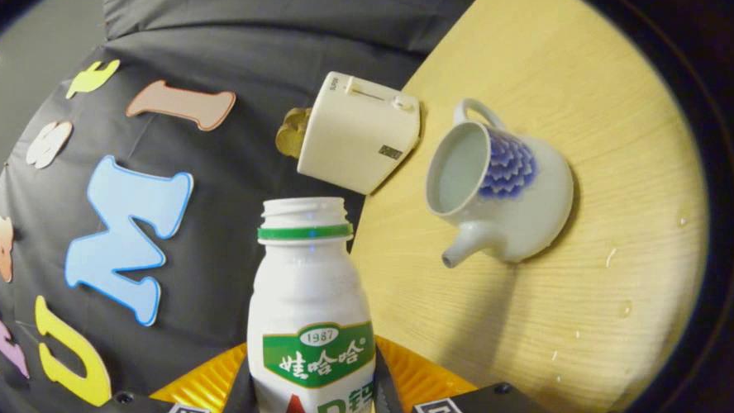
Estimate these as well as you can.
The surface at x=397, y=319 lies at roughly 10.6 inches from the camera.
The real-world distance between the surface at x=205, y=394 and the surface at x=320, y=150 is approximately 15.3 inches.
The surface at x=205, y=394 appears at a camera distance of 2.3 inches.
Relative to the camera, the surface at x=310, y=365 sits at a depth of 3.1 inches.
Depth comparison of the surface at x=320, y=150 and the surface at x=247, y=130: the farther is the surface at x=247, y=130.
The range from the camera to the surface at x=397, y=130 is 13.6 inches.
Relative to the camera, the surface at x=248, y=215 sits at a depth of 18.8 inches.
